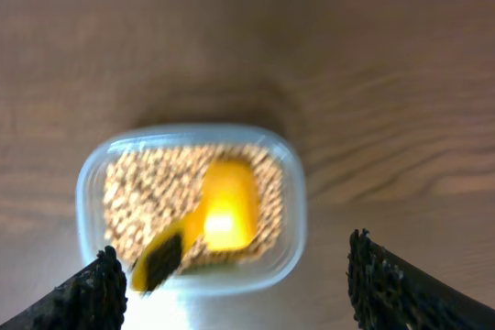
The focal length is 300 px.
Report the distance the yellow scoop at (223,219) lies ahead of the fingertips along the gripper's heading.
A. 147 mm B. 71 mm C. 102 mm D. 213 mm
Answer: C
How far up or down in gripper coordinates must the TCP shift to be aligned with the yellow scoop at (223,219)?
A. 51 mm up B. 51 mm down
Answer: B
